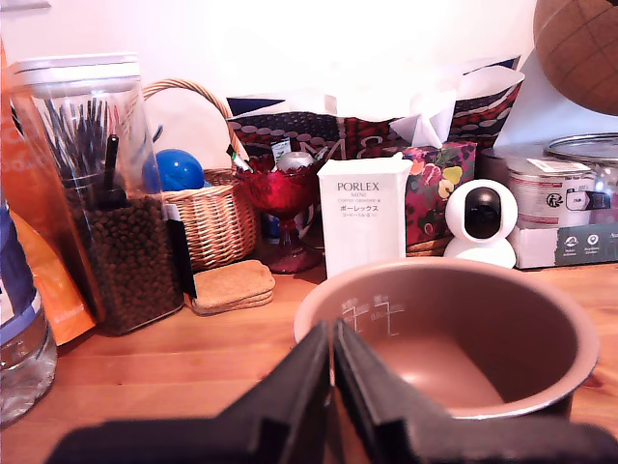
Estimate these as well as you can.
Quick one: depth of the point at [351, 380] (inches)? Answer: Approximately 3.7 in.
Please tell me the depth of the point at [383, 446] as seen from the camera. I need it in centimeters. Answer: Approximately 6.6 cm.
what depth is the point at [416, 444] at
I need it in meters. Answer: Approximately 0.053 m.
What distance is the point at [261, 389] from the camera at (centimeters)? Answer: Approximately 9.0 cm.
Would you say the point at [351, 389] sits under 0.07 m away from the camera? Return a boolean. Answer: False
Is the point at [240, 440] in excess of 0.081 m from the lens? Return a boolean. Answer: False
